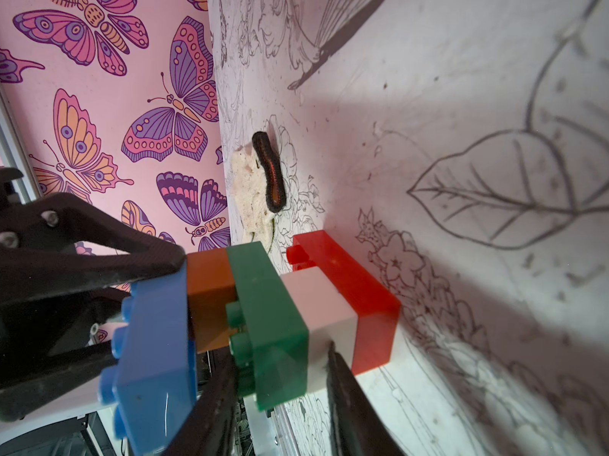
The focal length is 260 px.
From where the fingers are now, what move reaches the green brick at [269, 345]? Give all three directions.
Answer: 0.5 centimeters to the left; 1.8 centimeters up; 0.5 centimeters back
